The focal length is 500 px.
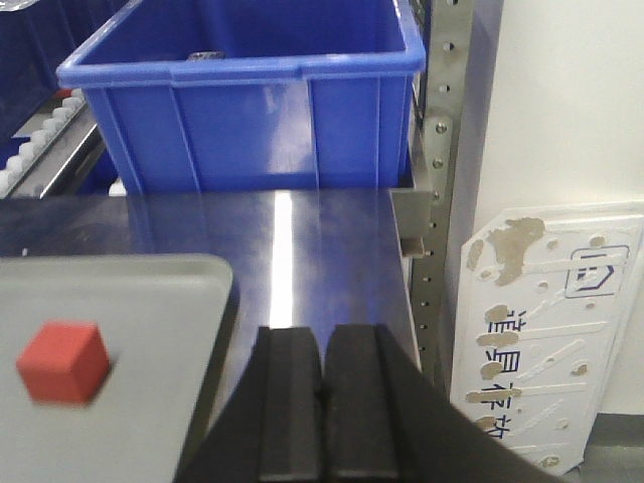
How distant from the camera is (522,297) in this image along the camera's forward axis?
0.868 m

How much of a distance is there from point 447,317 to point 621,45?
51.4 cm

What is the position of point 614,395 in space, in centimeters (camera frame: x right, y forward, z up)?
(61.0, 105.5, -36.0)

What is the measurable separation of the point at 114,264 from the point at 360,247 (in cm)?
21.0

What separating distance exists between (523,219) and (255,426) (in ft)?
2.595

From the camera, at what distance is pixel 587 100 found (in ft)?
2.350

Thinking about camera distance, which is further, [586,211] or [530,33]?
[586,211]

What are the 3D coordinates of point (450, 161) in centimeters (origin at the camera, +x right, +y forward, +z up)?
(17.3, 68.0, 8.6)

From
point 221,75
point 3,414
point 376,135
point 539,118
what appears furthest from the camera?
point 539,118

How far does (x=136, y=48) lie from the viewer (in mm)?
620

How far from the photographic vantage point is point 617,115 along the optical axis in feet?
2.385

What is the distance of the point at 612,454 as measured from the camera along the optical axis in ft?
3.746

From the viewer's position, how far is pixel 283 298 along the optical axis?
1.295ft

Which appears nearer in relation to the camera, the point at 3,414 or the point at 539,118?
the point at 3,414

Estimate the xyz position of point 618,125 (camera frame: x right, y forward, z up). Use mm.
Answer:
(431, 735, 145)

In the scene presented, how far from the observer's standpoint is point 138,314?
0.381 m

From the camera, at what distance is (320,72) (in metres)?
0.462

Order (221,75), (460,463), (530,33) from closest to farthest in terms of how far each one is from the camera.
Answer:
(460,463)
(221,75)
(530,33)

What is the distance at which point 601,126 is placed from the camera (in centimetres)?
73.6

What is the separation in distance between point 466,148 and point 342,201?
367 mm

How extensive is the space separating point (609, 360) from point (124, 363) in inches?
36.66

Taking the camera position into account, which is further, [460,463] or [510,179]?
[510,179]

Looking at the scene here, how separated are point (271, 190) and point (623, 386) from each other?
3.009 ft
